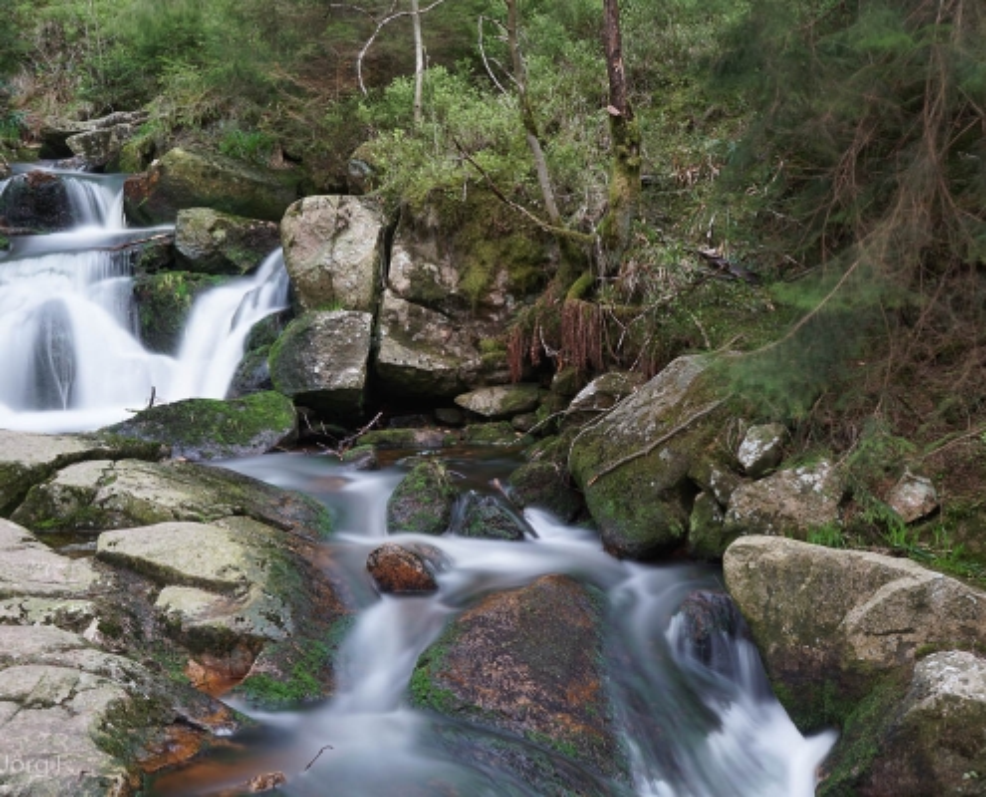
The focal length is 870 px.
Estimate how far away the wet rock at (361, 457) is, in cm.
825.0
